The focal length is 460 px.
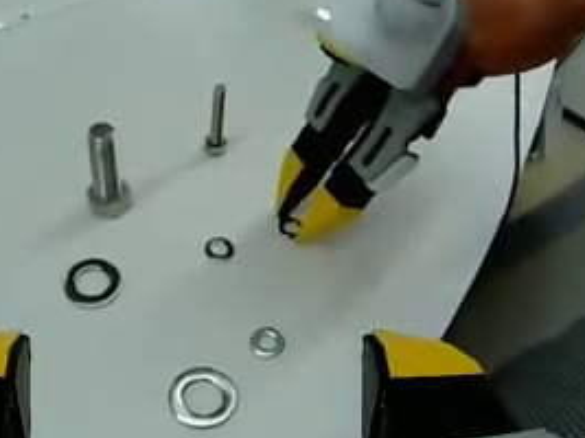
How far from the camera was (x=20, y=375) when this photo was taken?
0.286 feet

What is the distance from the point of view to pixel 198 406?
0.23 metres

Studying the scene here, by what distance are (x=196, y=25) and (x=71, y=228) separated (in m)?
0.35

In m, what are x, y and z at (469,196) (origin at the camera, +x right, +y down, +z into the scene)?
(0.160, -0.015, 0.396)

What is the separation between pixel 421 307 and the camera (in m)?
0.31

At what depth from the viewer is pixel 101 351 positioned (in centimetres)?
24.2

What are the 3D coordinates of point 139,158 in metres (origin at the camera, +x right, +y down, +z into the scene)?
(-0.122, -0.047, 0.355)

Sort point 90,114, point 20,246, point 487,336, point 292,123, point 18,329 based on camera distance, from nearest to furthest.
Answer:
point 18,329 → point 20,246 → point 487,336 → point 90,114 → point 292,123

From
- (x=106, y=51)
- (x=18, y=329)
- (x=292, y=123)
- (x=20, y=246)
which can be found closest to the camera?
(x=18, y=329)

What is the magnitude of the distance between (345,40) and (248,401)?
0.20 metres

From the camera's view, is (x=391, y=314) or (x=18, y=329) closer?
(x=18, y=329)

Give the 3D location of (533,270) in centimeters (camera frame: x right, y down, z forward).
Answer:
(22.5, 5.5, 38.8)

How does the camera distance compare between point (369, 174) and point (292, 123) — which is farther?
point (292, 123)

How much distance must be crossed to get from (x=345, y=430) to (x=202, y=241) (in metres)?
0.16

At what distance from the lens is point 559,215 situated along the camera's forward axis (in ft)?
1.32

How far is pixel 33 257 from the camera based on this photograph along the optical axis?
10.68 inches

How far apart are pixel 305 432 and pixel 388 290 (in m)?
0.12

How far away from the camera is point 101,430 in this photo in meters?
0.21

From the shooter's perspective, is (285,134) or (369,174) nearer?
(369,174)

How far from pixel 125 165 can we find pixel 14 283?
134 millimetres

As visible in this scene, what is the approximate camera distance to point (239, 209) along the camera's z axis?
339 millimetres

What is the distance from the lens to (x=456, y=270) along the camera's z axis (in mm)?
335

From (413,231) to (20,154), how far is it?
323 millimetres
